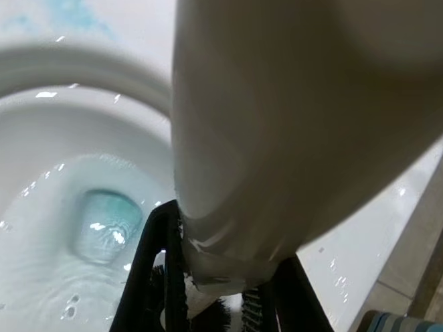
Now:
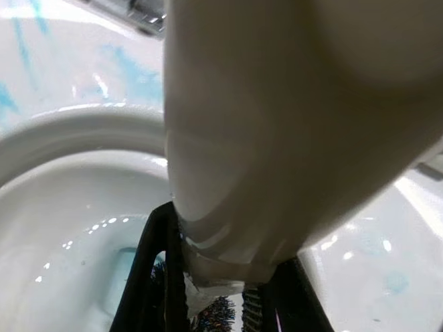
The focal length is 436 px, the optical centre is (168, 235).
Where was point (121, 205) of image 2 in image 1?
[81, 145]
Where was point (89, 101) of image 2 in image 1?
[18, 34]
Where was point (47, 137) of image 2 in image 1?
out of view
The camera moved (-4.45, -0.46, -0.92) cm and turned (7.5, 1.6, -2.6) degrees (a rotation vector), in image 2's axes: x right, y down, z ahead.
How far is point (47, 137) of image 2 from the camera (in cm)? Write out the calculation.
In image 1: out of view, so can't triangulate
Depth ≈ 29.9 cm
